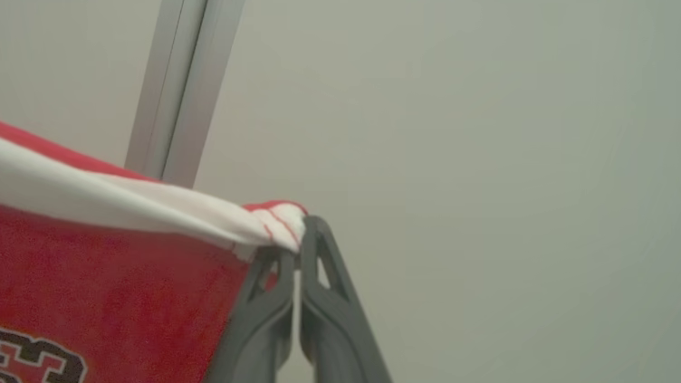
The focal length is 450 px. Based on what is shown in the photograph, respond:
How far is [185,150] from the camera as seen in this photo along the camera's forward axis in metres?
0.400

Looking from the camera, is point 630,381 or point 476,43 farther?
point 630,381

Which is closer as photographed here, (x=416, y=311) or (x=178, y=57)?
(x=178, y=57)

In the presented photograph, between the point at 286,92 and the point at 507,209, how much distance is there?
8.79 inches

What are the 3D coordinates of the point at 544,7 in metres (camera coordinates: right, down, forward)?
(0.166, -0.150, 0.382)

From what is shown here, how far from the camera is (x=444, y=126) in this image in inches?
15.79

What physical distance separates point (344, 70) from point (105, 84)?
0.707 feet

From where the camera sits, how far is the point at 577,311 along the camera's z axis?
43.9 cm

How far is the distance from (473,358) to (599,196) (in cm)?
18.7

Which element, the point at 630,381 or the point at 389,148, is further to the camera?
the point at 630,381

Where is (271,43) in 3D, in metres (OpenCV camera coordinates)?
(-0.060, -0.129, 0.382)

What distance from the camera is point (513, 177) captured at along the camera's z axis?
0.412 m

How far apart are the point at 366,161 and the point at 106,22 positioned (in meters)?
0.261

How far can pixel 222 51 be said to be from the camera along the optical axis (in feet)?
1.261

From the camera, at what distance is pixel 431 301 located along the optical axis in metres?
0.433

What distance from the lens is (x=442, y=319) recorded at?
437mm

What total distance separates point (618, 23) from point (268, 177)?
0.319 meters

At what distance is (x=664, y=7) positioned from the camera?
1.260 feet

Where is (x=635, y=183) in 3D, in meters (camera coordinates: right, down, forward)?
(0.256, -0.007, 0.416)

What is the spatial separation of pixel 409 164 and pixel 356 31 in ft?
0.408

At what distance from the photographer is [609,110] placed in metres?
0.403
